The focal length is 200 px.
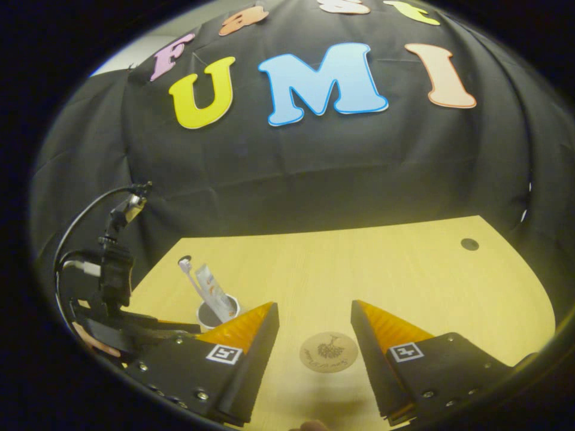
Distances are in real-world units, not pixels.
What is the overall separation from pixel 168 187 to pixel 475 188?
1274mm

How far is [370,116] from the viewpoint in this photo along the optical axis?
45.7cm

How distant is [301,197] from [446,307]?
21.59 inches

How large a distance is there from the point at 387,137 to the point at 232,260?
0.60 m

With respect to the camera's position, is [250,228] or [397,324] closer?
[397,324]

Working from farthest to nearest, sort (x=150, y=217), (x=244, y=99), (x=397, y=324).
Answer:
(x=150, y=217)
(x=244, y=99)
(x=397, y=324)

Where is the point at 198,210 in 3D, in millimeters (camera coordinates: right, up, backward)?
(-409, 28, -820)

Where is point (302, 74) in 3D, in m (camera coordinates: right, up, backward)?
(0.025, 0.513, -0.462)

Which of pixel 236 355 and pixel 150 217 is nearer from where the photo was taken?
pixel 236 355

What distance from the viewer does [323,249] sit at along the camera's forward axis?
1.605 feet

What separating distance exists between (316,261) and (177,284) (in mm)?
397

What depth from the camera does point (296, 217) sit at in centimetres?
68.3

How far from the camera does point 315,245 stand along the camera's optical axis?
51.3cm

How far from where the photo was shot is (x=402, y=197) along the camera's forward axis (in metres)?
0.52

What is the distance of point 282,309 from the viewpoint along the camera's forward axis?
337mm

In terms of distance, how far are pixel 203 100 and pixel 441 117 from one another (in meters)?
0.85

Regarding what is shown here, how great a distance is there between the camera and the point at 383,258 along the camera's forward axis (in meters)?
0.40

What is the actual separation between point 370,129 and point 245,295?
0.59m

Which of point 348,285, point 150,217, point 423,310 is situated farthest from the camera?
point 150,217

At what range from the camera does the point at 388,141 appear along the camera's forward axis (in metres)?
0.47

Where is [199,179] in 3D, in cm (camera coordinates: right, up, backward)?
(-37.5, 17.2, -74.7)

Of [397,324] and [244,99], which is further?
[244,99]

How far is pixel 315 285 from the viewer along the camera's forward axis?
0.38m
